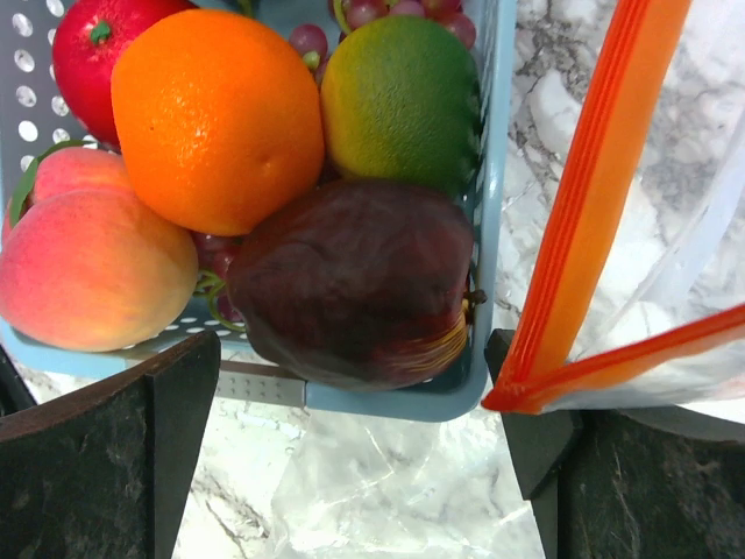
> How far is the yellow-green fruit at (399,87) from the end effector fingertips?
86 mm.
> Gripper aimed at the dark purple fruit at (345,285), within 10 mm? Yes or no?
No.
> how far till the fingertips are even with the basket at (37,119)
106 mm.
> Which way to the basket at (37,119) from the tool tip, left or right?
Left.
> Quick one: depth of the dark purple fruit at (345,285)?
133 mm.
